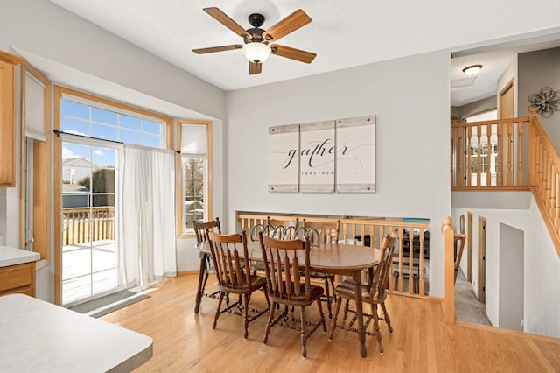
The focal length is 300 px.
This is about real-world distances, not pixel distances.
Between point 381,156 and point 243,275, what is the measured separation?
2.30 m

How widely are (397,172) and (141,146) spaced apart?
3413 millimetres

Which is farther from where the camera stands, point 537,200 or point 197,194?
point 197,194

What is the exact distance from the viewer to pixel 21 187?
2471 mm

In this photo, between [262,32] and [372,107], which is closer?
[262,32]

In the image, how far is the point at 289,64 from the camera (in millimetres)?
3900

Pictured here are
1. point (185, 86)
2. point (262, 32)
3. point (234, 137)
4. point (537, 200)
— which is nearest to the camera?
point (262, 32)

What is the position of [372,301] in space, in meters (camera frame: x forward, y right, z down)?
(2.47, 0.77, 0.96)

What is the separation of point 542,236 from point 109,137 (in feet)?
17.6

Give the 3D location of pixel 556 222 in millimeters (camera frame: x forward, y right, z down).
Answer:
(3066, 2865, 376)

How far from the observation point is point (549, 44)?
381 cm

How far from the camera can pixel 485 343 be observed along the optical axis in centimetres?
255

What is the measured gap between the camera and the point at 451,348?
249 cm

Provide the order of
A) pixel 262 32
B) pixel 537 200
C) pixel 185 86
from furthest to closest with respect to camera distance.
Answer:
pixel 185 86
pixel 537 200
pixel 262 32

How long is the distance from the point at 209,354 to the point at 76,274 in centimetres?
212

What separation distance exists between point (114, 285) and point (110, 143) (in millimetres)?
1843

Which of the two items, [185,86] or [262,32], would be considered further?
[185,86]

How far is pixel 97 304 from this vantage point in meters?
3.46

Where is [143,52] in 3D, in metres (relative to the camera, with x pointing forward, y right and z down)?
(3.51, -1.61, -1.59)

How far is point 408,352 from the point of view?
2439mm

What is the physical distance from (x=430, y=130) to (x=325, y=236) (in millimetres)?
1892

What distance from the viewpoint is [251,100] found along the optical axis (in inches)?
189

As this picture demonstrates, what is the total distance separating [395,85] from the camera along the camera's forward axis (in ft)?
12.4
